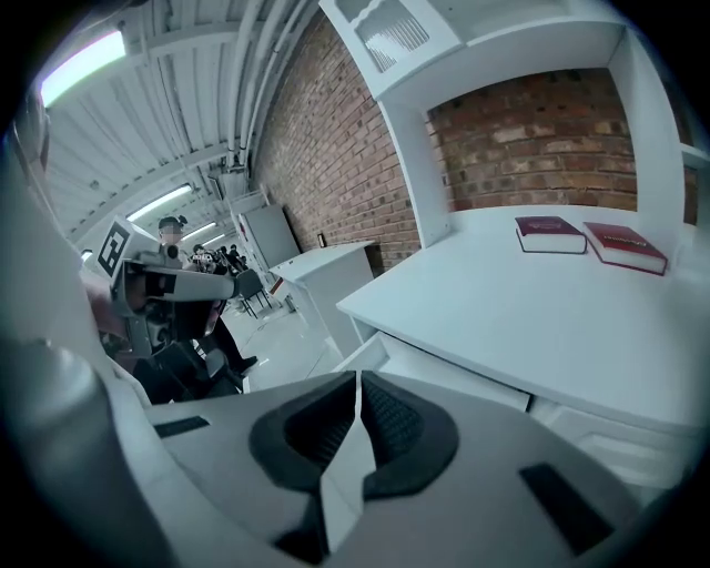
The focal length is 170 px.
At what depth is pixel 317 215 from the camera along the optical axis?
1591mm

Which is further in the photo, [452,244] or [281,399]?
[452,244]

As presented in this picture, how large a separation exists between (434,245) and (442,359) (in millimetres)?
385

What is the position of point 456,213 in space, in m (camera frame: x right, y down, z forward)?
(0.405, -0.296, 0.592)

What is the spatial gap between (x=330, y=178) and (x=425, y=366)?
1374 mm

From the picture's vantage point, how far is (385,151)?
742mm

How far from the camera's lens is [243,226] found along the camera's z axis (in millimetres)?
1940

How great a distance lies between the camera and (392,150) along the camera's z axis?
71.2 cm

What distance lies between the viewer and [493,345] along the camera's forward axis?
0.155m

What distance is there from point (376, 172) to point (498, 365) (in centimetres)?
103.8

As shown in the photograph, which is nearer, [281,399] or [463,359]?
[281,399]

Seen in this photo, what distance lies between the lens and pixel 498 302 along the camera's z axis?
0.208 meters

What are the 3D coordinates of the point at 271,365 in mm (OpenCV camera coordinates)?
(-839, 776, 1442)

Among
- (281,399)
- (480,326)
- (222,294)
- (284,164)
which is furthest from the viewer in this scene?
(284,164)

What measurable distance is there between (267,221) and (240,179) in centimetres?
183.1

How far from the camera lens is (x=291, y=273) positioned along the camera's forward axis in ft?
3.417

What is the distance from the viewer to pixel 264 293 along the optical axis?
9.650 ft
